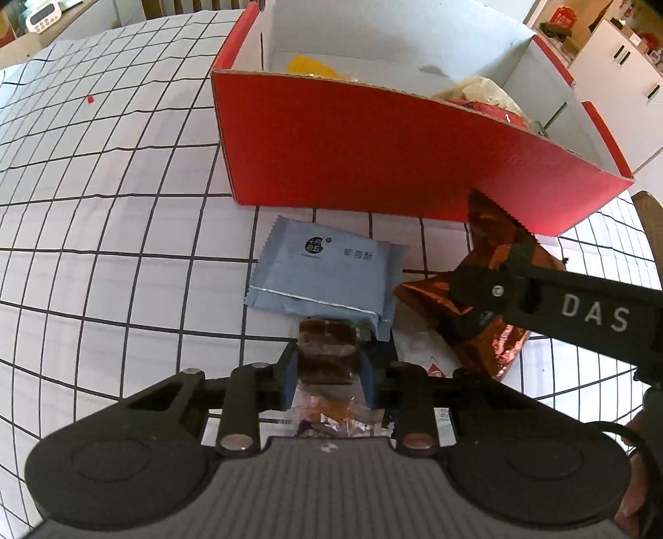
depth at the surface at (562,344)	20 centimeters.
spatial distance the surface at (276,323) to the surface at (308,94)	12 centimeters.
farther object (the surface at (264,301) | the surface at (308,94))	The surface at (264,301).
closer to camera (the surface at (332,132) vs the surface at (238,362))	The surface at (332,132).
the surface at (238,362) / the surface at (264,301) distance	4 centimeters.
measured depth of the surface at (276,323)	18 centimeters.
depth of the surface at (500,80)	27 centimeters.
